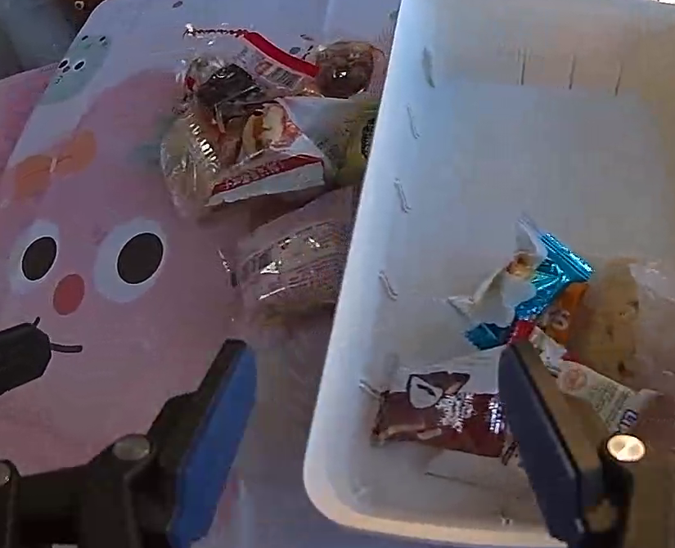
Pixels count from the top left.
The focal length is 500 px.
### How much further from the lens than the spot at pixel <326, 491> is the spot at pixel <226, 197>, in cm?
12.7 cm.

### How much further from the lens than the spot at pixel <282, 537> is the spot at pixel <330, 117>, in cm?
6.1 cm.

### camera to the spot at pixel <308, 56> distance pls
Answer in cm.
38.9 cm.

